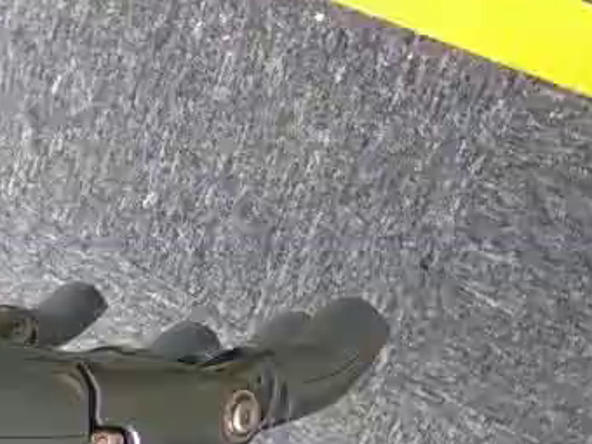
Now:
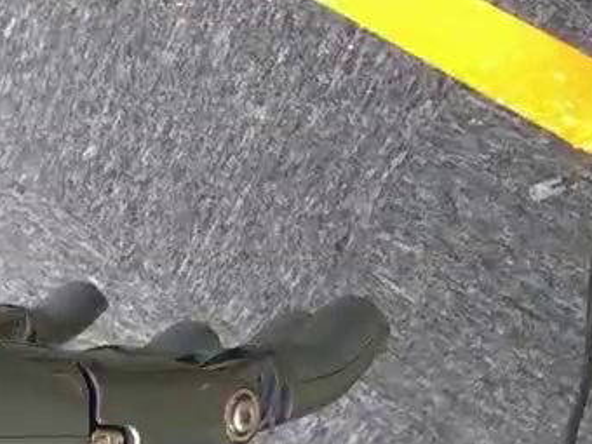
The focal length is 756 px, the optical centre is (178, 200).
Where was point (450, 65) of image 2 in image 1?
[519, 60]
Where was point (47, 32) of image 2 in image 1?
[95, 83]
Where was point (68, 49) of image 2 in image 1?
[118, 98]
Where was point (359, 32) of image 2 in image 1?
[417, 39]
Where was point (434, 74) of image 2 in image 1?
[503, 71]
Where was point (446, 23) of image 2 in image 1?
[509, 17]
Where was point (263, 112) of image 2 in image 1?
[327, 135]
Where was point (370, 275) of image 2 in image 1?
[462, 292]
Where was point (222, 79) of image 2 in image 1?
[279, 107]
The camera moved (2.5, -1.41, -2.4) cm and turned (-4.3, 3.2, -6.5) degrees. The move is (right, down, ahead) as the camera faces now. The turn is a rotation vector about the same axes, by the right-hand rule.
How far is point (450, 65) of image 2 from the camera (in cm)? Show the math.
Same point in image 1: (519, 60)
Lens distortion: small
Without the rotation = (519, 60) rotated by (4.3, -3.2, 6.5) degrees = (491, 42)
Parallax in x = 491 − 450 = 41 px
Pixels from centre = 491 − 178 = 313 px
Depth = (focal length × move right − pixels from centre × move ahead) / parallax = (756 × 2.5 − 313 × (-2.4)) / 41 = (1890 − (-751.2)) / 41 = 2641.2 / 41 = 64.4 cm
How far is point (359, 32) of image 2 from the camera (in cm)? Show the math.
Same point in image 1: (417, 39)
Lens distortion: small
Without the rotation = (417, 39) rotated by (4.3, -3.2, 6.5) degrees = (395, 8)
Parallax in x = 395 − 359 = 36 px
Pixels from centre = 395 − 178 = 217 px
Depth = (focal length × move right − pixels from centre × move ahead) / parallax = (756 × 2.5 − 217 × (-2.4)) / 36 = (1890 − (-520.8)) / 36 = 2410.8 / 36 = 67.0 cm
